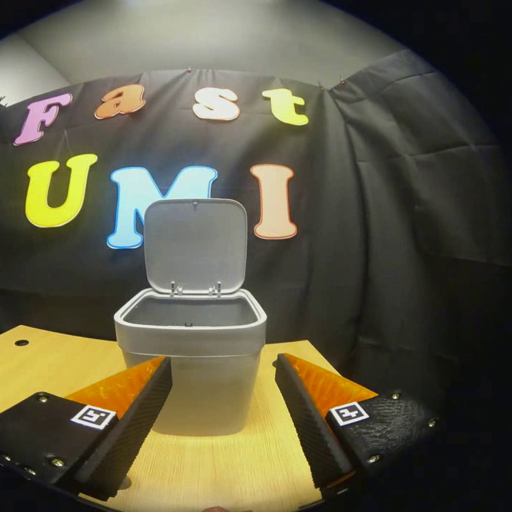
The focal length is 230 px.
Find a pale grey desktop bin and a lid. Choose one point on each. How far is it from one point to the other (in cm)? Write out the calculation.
Pale grey desktop bin: at (190, 321), depth ≈ 43.9 cm
Lid: at (193, 226), depth ≈ 41.4 cm
Difference across the image ≈ 21.0 cm
Depth difference = 43.9 − 41.4 = 2.5 cm
Straight-line distance = √(difference across the image² + depth difference²) = √(21.0² + 2.5²) = 21.1 cm
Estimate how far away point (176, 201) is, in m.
0.396
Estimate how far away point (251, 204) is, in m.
0.713
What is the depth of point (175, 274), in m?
0.433
